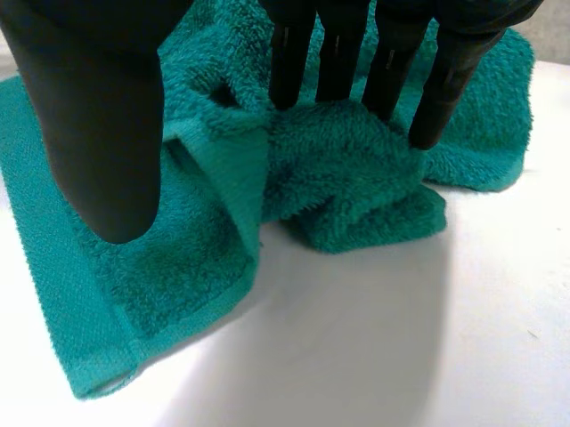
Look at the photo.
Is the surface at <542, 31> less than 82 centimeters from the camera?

Yes

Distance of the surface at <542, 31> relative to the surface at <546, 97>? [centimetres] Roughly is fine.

29 centimeters

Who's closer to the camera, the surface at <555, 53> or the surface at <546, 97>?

The surface at <546, 97>

